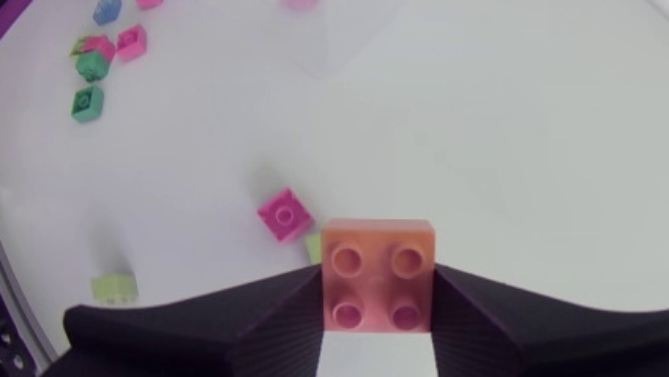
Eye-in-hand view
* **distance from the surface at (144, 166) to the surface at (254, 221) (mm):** 128
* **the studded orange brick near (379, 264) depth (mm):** 93
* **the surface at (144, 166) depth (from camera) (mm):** 308
